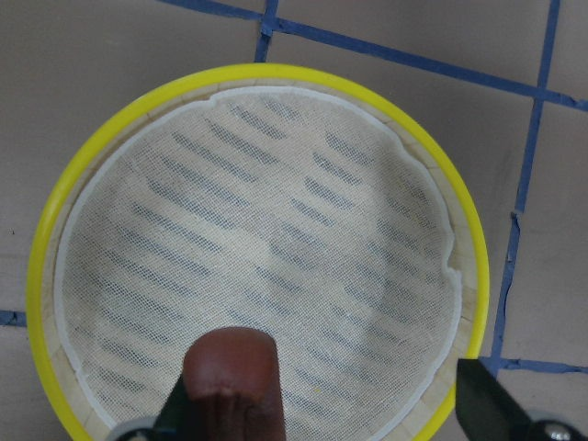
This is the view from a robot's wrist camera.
Prompt: Give the depth of pixel [316, 59] relative to the camera. Give it in millimeters.
Response: 329 mm

Prompt: Depth check: is pixel [366, 197] in front of pixel [72, 217] from the camera's point of view? (yes/no)
Response: no

Prompt: I need the actual distance from pixel [366, 197] to pixel [316, 59], not the on-screen one. Give it in millimeters.
Response: 143 mm

Prompt: Which would the camera see as farther away: pixel [224, 358] or pixel [227, 61]?
Response: pixel [227, 61]

Prompt: What's the distance from my viewpoint to pixel [231, 24]? Give it in millimeters.
Response: 314 mm

Prompt: Need depth of pixel [544, 333] from the camera. Give it in millimeters.
Response: 385 mm

Prompt: Determine the distance from pixel [227, 61] to pixel [544, 333]. Give it in millimeters.
Response: 360 mm

